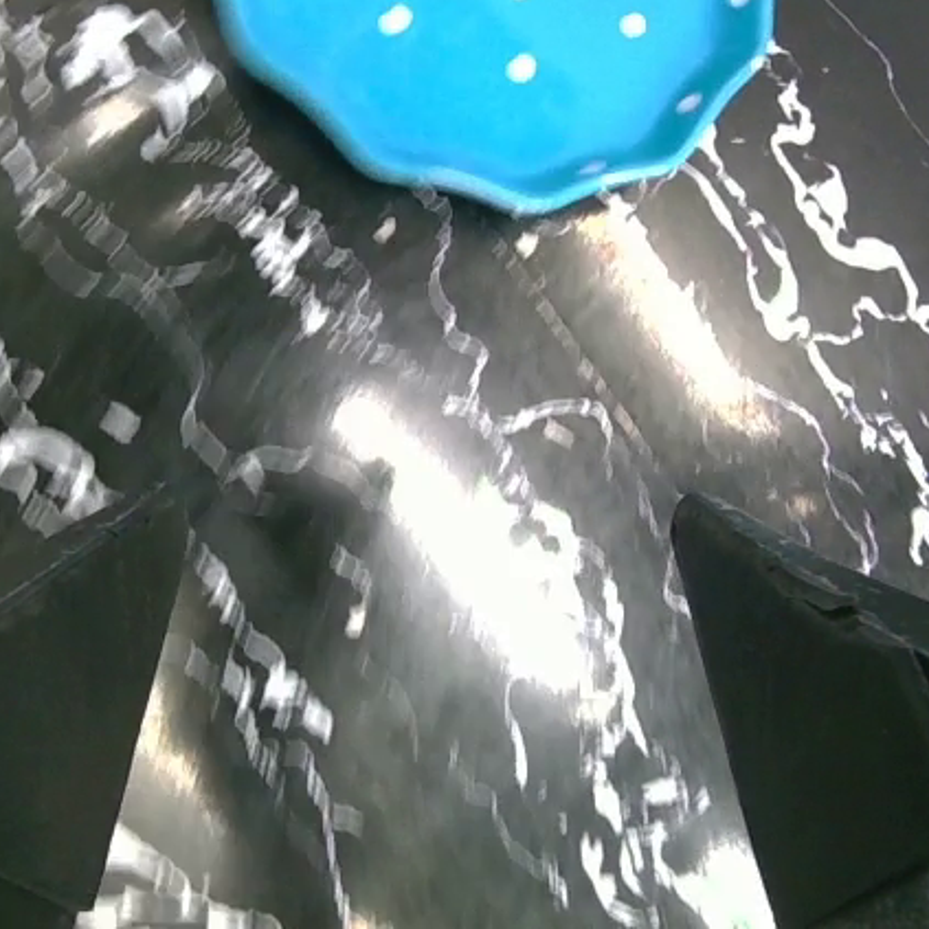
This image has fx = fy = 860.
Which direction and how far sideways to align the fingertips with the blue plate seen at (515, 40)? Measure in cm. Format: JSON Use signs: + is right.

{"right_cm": 2.5}

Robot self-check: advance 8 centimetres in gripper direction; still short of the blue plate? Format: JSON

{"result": true}

